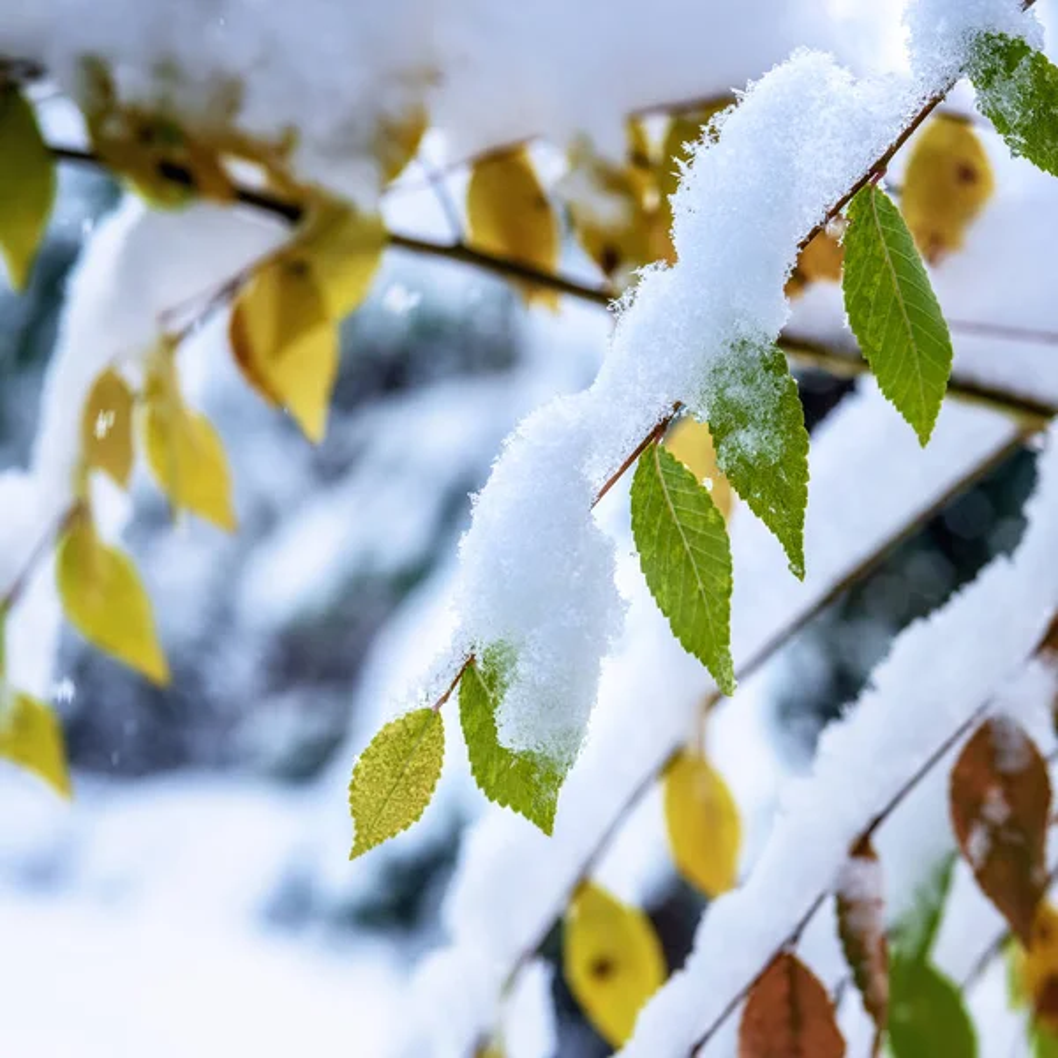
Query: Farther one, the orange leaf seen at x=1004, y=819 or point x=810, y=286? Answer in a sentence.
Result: Point x=810, y=286, it's more distant.
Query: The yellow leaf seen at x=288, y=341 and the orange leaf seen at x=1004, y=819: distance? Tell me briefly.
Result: 266mm or so.
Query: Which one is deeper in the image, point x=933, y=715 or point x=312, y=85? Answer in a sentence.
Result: I'd go with point x=312, y=85.
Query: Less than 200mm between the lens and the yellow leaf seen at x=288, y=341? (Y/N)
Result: N
